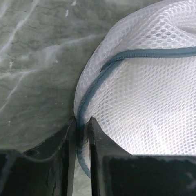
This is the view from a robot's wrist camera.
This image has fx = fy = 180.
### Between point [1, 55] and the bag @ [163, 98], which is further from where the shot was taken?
The bag @ [163, 98]

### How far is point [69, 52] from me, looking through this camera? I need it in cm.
Around 13.7cm

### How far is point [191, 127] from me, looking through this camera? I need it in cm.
Around 17.6cm

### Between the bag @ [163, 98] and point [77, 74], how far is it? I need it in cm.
Around 8.0cm

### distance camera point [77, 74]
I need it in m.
Around 0.147m

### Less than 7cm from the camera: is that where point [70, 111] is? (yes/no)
No

